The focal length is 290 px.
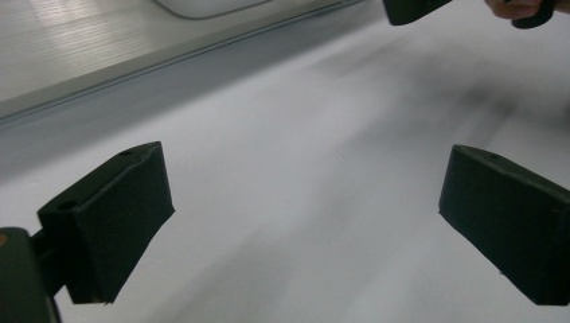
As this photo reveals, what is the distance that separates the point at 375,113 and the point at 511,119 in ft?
0.386

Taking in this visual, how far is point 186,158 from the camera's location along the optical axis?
0.170 meters

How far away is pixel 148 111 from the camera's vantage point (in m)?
0.190

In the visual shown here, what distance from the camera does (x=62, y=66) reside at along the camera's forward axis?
18.3 cm

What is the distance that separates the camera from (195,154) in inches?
6.82

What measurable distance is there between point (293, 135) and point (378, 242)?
8.4 cm

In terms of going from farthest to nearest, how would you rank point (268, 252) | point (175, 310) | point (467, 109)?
1. point (467, 109)
2. point (268, 252)
3. point (175, 310)

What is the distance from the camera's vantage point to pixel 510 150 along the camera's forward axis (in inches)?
8.29

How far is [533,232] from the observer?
68 mm

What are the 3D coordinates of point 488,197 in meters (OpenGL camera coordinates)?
(0.056, -0.010, -0.080)

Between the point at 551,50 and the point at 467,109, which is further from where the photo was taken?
the point at 551,50

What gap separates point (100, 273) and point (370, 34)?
11.83 inches

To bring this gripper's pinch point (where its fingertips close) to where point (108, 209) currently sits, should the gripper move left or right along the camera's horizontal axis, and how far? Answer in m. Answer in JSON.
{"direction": "left", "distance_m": 0.049}

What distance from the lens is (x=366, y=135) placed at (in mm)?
201

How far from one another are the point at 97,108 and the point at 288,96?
0.417 feet

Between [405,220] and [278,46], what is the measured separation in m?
0.178

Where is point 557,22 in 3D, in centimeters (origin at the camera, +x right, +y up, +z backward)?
(34.4, 17.6, -36.8)

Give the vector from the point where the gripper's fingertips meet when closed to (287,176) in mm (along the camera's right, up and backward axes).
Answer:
(-9, -7, -60)

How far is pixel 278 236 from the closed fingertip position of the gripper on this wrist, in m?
0.052

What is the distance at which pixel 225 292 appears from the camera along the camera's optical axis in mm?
128

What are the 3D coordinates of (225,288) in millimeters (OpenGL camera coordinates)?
(-27, -56, -129)

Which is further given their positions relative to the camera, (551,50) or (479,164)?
(551,50)

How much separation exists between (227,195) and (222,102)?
0.247 ft

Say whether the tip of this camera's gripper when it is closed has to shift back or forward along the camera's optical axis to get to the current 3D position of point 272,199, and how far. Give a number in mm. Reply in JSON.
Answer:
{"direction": "forward", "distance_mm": 49}

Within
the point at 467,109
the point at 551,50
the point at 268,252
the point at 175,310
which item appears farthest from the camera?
the point at 551,50

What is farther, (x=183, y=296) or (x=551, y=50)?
(x=551, y=50)

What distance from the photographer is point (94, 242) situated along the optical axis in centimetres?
6.1
